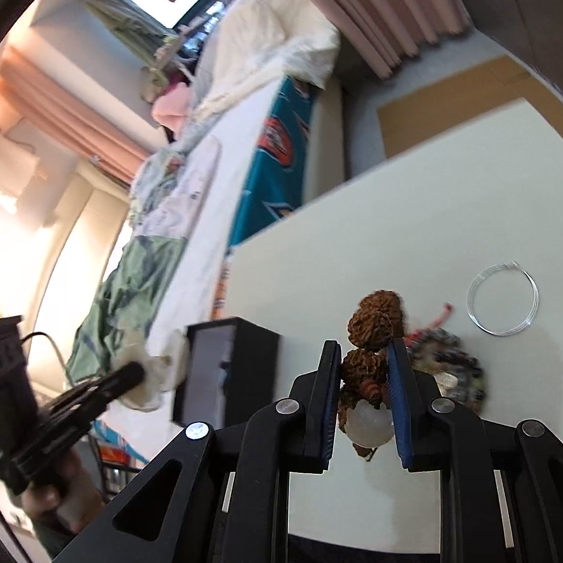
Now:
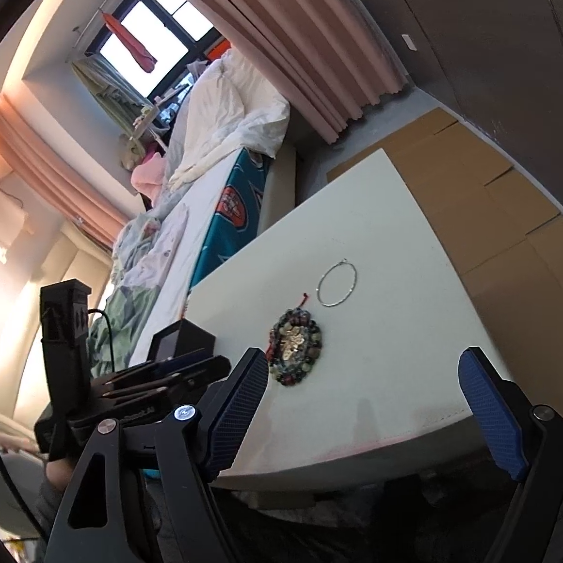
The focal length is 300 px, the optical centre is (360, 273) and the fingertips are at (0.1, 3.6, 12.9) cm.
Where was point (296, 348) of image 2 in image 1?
[444, 393]
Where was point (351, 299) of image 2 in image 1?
[533, 332]
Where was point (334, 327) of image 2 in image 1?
[510, 371]
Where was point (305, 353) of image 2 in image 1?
[463, 405]
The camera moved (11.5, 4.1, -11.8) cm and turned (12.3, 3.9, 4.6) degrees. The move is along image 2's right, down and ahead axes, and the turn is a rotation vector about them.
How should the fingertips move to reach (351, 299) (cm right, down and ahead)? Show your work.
Same point in image 1: (533, 332)
Lens distortion: too large to triangulate
Estimated depth ~ 28.5 cm
Right of the camera = (x - centre x) * depth / focal length = (351 - 360) * 28.5 / 300 = -0.9 cm
Down from the camera = (y - centre y) * depth / focal length = (299 - 273) * 28.5 / 300 = 2.5 cm
From the fingertips = (right, down, depth) - fingertips = (-0.9, 2.5, 28.5) - (0.1, 3.6, 12.9) = (-1.0, -1.1, 15.6) cm
Between the fingers? no
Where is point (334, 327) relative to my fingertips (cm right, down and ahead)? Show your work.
Same point in image 1: (510, 371)
Lens distortion: too large to triangulate
Estimated depth ~ 27.8 cm
Right of the camera = (x - centre x) * depth / focal length = (334 - 360) * 27.8 / 300 = -2.4 cm
Down from the camera = (y - centre y) * depth / focal length = (327 - 273) * 27.8 / 300 = 5.0 cm
From the fingertips = (right, down, depth) - fingertips = (-2.4, 5.0, 27.8) - (0.1, 3.6, 12.9) = (-2.5, 1.4, 14.9) cm
Between the fingers? no
